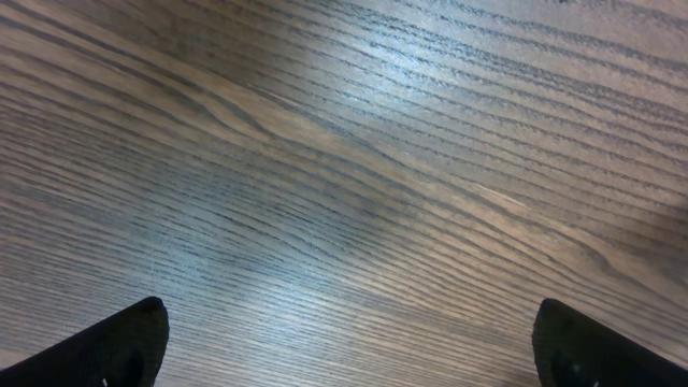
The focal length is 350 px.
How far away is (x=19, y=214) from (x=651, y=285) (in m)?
0.323

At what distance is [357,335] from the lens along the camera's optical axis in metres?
0.190

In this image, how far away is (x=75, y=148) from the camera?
0.136 metres

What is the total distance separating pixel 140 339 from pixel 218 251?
8.4cm

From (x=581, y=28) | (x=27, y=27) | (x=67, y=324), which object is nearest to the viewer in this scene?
(x=27, y=27)

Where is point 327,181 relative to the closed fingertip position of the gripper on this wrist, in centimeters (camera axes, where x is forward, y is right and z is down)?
(5.9, -0.7, -3.9)

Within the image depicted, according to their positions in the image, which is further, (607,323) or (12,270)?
(607,323)

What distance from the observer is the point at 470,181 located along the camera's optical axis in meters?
0.162

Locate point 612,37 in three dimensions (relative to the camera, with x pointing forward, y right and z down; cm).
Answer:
(14.5, 11.1, -6.6)

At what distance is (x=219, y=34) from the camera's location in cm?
12.7

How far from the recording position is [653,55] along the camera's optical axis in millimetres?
150

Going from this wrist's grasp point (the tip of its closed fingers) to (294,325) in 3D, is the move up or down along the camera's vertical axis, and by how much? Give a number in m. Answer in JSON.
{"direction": "down", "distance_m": 0.035}

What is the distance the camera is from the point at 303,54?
0.436 feet

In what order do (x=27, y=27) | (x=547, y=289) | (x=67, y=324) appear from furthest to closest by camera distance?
(x=547, y=289)
(x=67, y=324)
(x=27, y=27)

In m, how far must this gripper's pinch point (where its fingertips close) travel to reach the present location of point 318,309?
0.089

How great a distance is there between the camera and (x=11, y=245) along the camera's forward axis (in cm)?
14.7

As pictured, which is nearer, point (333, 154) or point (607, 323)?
point (333, 154)

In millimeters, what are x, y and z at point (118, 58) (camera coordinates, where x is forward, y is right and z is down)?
(126, -83, -49)

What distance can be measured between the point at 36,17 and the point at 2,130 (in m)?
0.045

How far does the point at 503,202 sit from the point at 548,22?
0.079 metres

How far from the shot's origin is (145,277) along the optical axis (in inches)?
6.33

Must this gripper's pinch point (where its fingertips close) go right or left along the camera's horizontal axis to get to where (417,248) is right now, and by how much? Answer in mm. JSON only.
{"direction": "right", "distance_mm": 36}

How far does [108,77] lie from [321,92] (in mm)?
79

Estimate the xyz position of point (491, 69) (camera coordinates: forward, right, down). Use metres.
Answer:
(0.144, 0.060, -0.052)

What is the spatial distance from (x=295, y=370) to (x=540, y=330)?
0.486 ft

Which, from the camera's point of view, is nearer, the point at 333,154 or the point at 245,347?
the point at 333,154

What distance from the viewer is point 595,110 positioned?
0.156 metres
